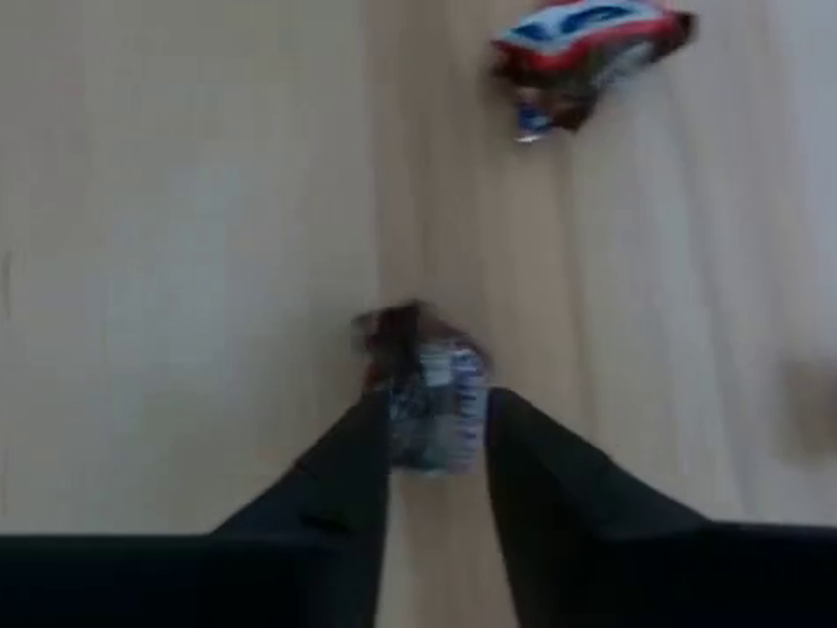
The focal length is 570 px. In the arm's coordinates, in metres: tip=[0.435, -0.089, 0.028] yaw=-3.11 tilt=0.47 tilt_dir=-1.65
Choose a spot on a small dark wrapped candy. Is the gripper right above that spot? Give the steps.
Small dark wrapped candy: at (429, 400)
Spot straight below the gripper: (418, 412)
Offset right in the image ≈ 0.002 m
Offset up in the image ≈ 0.002 m
Image right, in the arm's axes = (cos(yaw), sin(yaw)) = (cos(-3.11), sin(-3.11)) = (-1.000, -0.032)
Image up, in the arm's axes = (-sin(yaw), cos(yaw)) = (0.032, -1.000)
Move = offset right · image right + offset up · image up = 0.002 · (-1.000, -0.032) + 0.002 · (0.032, -1.000) = (-0.002, -0.002) m
Target = tip + move = (0.435, -0.089) + (-0.002, -0.002) = (0.433, -0.091) m
Length of the move = √((-0.002)² + (-0.002)²) = 0.003 m
Lined up (within 0.02 m)? 0.003 < 0.02, so yes
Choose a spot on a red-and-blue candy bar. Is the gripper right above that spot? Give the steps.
Red-and-blue candy bar: at (586, 42)
Spot straight below the gripper: (418, 412)
Offset right in the image ≈ 0.039 m
Offset up in the image ≈ 0.084 m
Image right, in the arm's axes = (cos(yaw), sin(yaw)) = (cos(-3.11), sin(-3.11)) = (-1.000, -0.032)
Image up, in the arm's axes = (-sin(yaw), cos(yaw)) = (0.032, -1.000)
Move = offset right · image right + offset up · image up = 0.039 · (-1.000, -0.032) + 0.084 · (0.032, -1.000) = (-0.036, -0.085) m
Target = tip + move = (0.435, -0.089) + (-0.036, -0.085) = (0.399, -0.174) m
Length of the move = √((-0.036)² + (-0.085)²) = 0.092 m
Lined up (within 0.02 m)? 0.092 ≥ 0.02, so no
